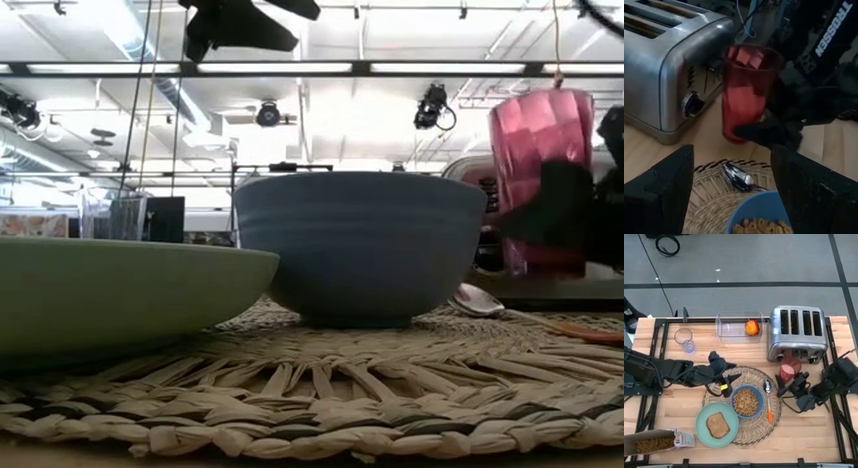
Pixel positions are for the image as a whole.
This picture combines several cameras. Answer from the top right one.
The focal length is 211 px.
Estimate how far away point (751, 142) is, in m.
0.443
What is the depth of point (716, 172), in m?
0.378
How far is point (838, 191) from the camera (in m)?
0.061
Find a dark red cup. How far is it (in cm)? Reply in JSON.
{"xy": [747, 91], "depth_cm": 31.6}
